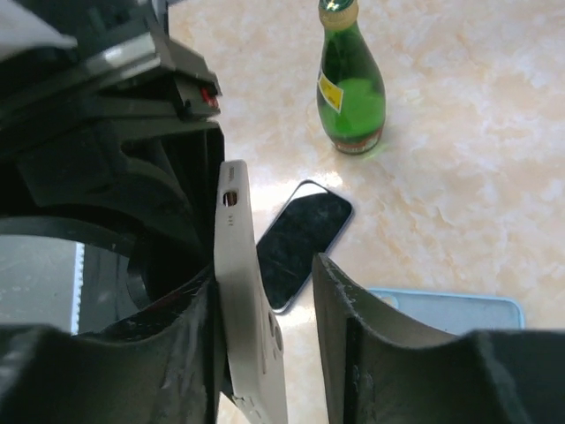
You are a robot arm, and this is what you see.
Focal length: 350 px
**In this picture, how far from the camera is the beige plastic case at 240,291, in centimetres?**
11 centimetres from the camera.

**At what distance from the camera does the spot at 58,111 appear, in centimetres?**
It's roughly 7 centimetres from the lens.

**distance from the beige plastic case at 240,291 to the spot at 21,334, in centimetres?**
Somewhere around 8 centimetres.

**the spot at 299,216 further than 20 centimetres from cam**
Yes.

